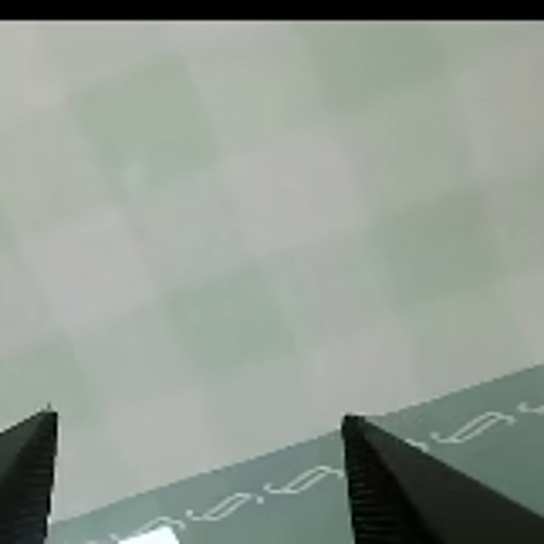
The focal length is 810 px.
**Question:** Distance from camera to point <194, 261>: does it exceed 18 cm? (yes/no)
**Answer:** yes

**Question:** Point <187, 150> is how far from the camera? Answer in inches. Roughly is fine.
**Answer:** 11 in

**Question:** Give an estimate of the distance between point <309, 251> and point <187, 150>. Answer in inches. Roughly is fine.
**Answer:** 2 in

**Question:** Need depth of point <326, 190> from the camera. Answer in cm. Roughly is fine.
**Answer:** 29 cm

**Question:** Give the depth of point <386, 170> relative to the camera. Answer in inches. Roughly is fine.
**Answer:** 11 in

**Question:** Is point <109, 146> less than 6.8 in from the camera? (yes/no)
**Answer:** no

